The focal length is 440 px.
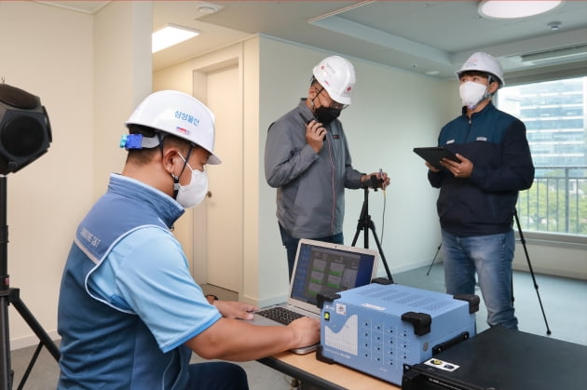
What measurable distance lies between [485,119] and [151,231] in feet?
6.16

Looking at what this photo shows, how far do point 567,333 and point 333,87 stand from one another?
2829mm

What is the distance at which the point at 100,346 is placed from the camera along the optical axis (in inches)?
41.8

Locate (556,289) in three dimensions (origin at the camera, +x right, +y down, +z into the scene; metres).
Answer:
(2.81, 1.02, 4.74)

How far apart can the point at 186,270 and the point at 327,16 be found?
10.3 ft

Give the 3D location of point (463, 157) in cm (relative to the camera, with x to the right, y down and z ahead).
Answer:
(84, -18, 220)

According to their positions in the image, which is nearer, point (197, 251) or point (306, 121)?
point (306, 121)

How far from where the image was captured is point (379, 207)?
5359mm

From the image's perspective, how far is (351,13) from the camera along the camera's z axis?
3.90 metres

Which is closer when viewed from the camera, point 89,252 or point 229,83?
point 89,252

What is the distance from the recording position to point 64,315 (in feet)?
3.62

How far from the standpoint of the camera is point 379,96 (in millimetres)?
5285

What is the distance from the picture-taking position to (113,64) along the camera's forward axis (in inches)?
121

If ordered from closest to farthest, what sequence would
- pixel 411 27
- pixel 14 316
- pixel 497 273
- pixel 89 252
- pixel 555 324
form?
pixel 89 252 → pixel 497 273 → pixel 14 316 → pixel 555 324 → pixel 411 27

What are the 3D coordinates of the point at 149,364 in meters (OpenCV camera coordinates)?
(-0.35, 0.41, 1.08)

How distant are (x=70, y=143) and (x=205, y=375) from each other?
2.45m

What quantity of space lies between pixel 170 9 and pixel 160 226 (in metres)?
2.92

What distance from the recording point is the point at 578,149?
17.6 feet

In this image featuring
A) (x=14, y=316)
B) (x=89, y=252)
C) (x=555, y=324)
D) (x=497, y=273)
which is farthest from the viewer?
(x=555, y=324)

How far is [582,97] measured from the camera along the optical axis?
5320mm

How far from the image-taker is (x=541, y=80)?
5512 millimetres

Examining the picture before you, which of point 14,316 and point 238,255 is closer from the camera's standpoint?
point 14,316

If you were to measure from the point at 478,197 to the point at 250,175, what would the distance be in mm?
2411
